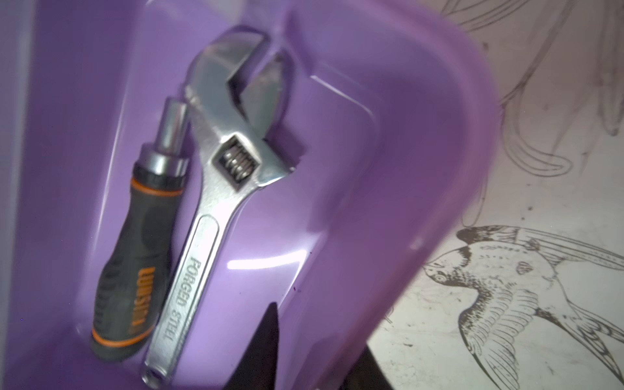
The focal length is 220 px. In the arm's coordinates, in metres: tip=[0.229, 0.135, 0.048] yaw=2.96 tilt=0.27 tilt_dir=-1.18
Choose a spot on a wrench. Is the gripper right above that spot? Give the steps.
Wrench: at (216, 188)
Going straight down, the gripper lands at: (317, 269)
Offset right in the picture ≈ -0.049 m
Offset up in the picture ≈ 0.047 m
Picture right, in the arm's axes = (cos(yaw), sin(yaw)) = (cos(2.96), sin(2.96)) = (-0.984, 0.181)
Picture up, in the arm's axes = (-sin(yaw), cos(yaw)) = (-0.181, -0.984)
Move = offset right × picture right + offset up × picture up = -0.049 × (-0.984, 0.181) + 0.047 × (-0.181, -0.984) = (0.040, -0.055) m
Target = tip + move = (0.229, 0.135) + (0.040, -0.055) = (0.269, 0.080) m
Length of the move = √(0.040² + (-0.055)²) = 0.068 m
Lined up (within 0.02 m)? 0.068 ≥ 0.02, so no
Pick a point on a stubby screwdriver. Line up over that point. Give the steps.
Stubby screwdriver: at (135, 263)
Going straight down, the gripper lands at: (317, 269)
Offset right in the picture ≈ -0.091 m
Offset up in the picture ≈ 0.010 m
Picture right, in the arm's axes = (cos(yaw), sin(yaw)) = (cos(2.96), sin(2.96)) = (-0.984, 0.181)
Picture up, in the arm's axes = (-sin(yaw), cos(yaw)) = (-0.181, -0.984)
Move = offset right × picture right + offset up × picture up = -0.091 × (-0.984, 0.181) + 0.010 × (-0.181, -0.984) = (0.088, -0.026) m
Target = tip + move = (0.229, 0.135) + (0.088, -0.026) = (0.317, 0.109) m
Length of the move = √(0.088² + (-0.026)²) = 0.092 m
Lined up to begin with (within 0.02 m)? 0.092 ≥ 0.02, so no
